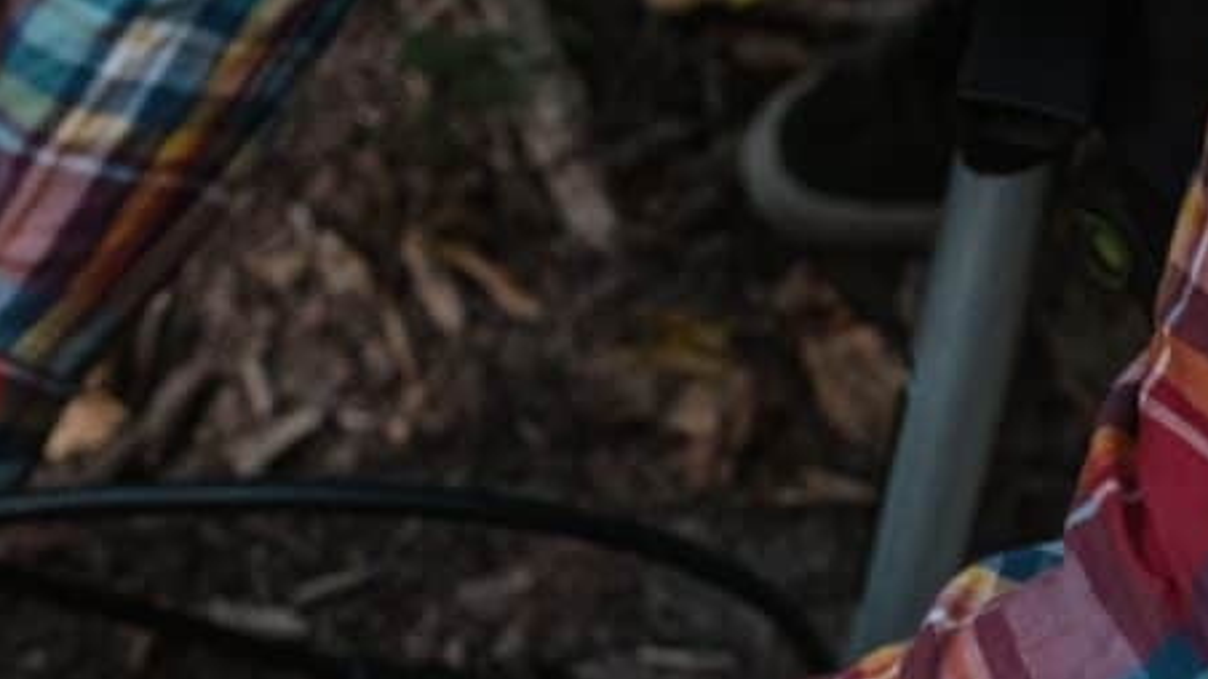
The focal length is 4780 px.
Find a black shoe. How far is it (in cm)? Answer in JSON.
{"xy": [859, 143], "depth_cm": 163.4}
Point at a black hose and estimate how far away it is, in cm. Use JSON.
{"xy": [343, 498], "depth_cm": 143.9}
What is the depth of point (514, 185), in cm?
168.1
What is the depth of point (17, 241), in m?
1.31
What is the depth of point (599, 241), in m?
1.67
